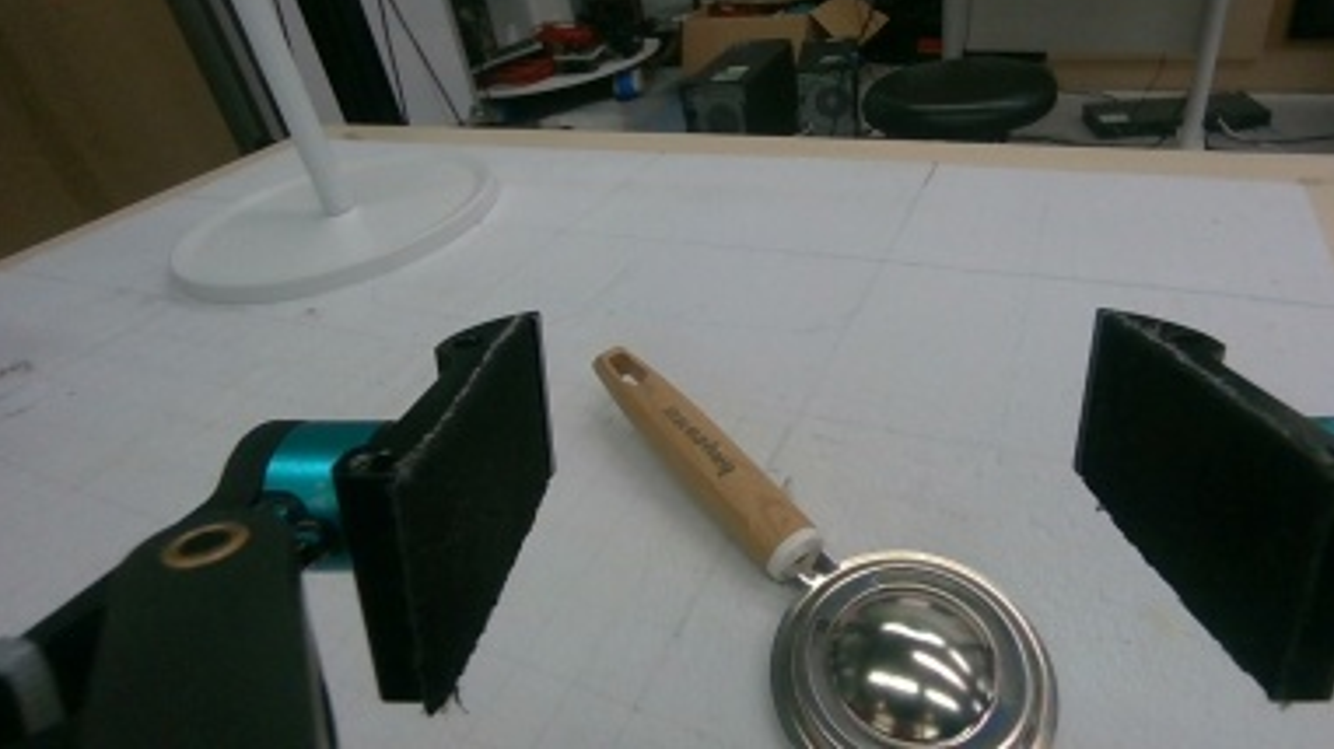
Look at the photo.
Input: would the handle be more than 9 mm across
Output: yes
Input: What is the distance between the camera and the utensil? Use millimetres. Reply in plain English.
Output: From where the picture was taken, the utensil is about 202 mm away.
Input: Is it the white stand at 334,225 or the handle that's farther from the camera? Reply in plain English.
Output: When the white stand at 334,225 and the handle are compared by camera distance, the farther is the white stand.
